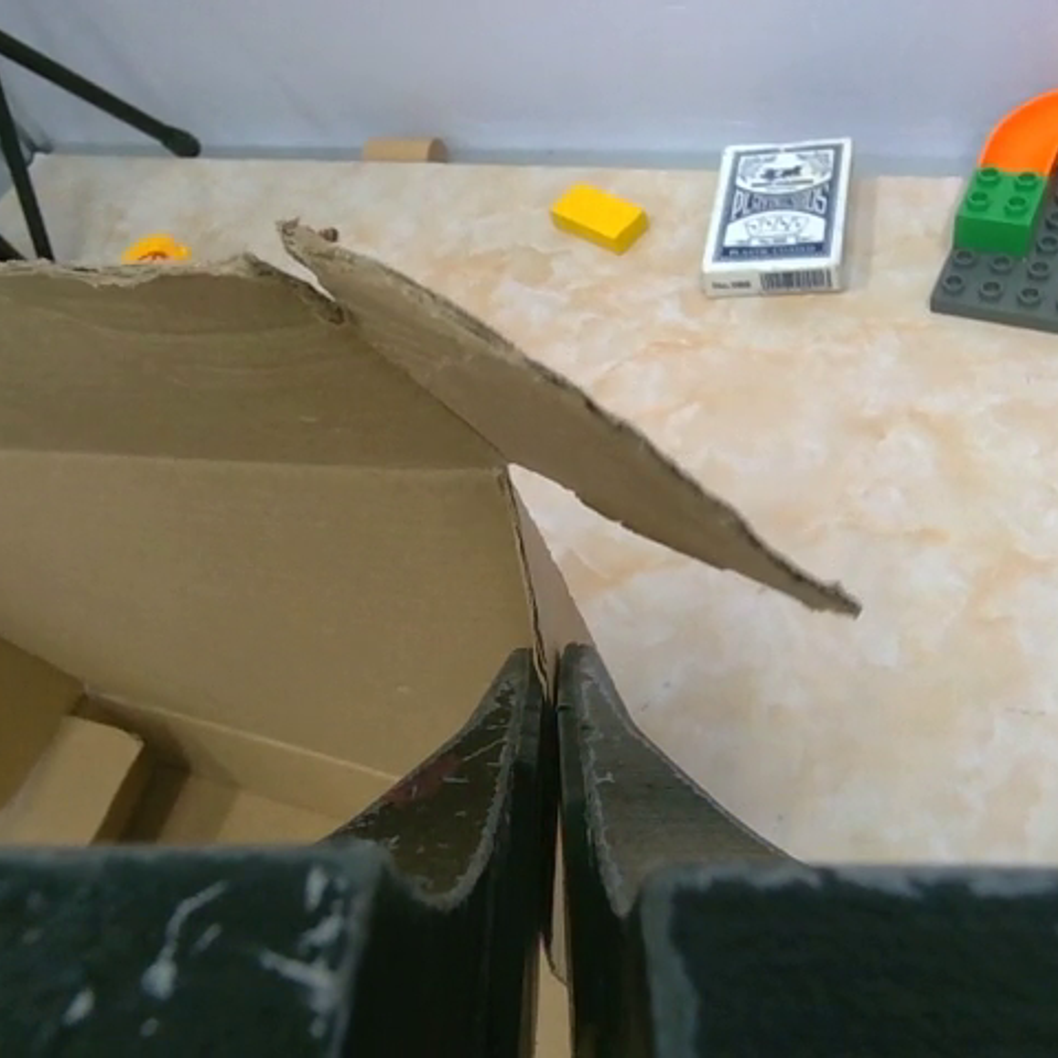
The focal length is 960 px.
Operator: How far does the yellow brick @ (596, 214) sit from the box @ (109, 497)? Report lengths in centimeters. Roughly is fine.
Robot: 37 centimeters
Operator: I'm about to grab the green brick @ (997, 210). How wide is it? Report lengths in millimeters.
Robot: 32 millimeters
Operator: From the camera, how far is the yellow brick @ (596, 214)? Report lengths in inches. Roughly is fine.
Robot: 20 inches
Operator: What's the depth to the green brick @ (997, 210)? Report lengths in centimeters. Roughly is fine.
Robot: 42 centimeters
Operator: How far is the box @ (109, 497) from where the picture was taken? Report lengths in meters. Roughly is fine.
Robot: 0.19 meters
